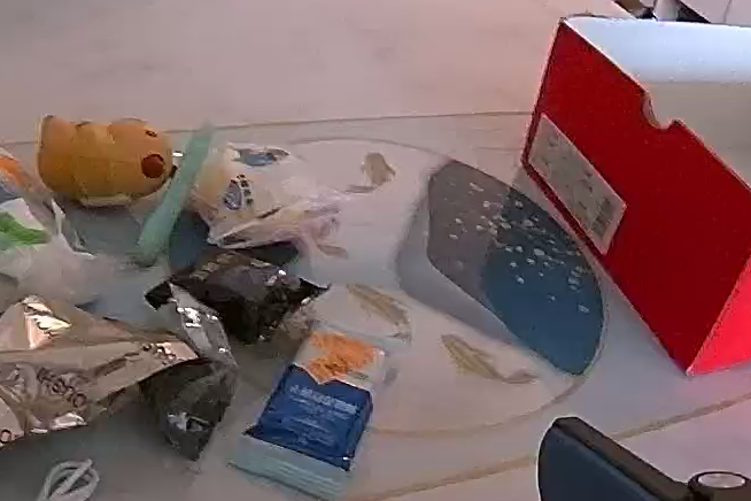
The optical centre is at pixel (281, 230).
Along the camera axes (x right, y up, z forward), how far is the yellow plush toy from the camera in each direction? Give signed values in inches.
(-3.3, 1.1, 18.1)

